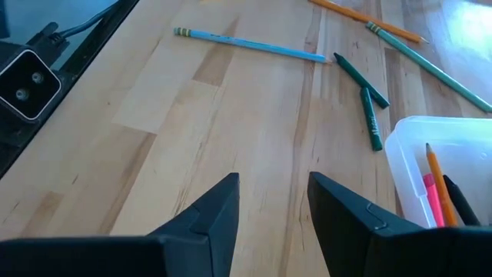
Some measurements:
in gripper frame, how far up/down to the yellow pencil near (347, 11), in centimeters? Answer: 10 cm up
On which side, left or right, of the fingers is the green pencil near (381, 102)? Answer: right
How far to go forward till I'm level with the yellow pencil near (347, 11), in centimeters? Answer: 29 cm
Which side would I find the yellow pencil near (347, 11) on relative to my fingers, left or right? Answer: right
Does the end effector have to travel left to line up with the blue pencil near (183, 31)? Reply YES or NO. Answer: YES
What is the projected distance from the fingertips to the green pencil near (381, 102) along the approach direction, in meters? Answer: 0.17 m
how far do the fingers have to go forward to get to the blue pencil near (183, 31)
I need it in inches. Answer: 8 in
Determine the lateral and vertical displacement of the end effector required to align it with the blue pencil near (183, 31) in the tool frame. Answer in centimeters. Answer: 9 cm left; 7 cm up
